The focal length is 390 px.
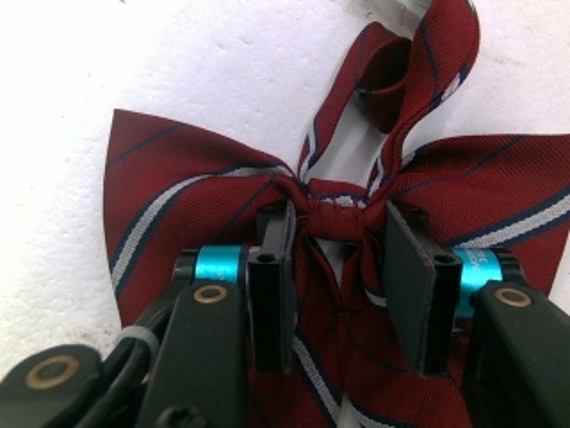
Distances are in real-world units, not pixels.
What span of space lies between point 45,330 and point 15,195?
0.137ft

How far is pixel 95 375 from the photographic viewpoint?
5.5cm

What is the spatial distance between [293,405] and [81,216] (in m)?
0.082

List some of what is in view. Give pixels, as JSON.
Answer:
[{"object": "striped bow tie", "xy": [191, 191]}]

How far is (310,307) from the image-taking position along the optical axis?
3.78 inches

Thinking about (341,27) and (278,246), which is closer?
(278,246)

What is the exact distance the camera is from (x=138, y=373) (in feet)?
0.198

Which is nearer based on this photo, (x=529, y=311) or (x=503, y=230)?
(x=529, y=311)

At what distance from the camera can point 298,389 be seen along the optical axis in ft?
0.314

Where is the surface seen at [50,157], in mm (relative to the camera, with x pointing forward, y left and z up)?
(120, 71, 17)

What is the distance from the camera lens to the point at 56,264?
4.63 inches

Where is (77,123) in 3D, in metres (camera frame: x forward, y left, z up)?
(0.120, 0.063, 0.028)

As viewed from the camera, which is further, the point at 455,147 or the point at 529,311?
the point at 455,147

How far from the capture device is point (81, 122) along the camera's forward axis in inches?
4.71

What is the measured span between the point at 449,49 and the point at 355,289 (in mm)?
61

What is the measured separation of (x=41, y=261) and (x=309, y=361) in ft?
0.279

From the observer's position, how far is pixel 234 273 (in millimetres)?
79

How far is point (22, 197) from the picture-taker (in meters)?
0.119
